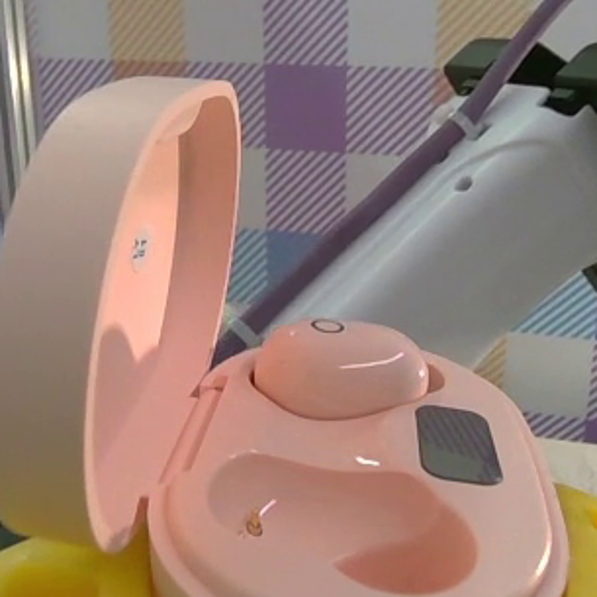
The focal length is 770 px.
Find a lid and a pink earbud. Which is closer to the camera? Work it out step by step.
Lid: at (104, 247), depth ≈ 5.6 cm
Pink earbud: at (327, 368), depth ≈ 8.7 cm
Compare the depths: 5.6 < 8.7
Closer to the camera: lid
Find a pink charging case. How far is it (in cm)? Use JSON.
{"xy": [384, 511], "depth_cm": 7.3}
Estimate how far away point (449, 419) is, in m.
0.086
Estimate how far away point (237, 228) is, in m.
0.841
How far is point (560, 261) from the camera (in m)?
0.236
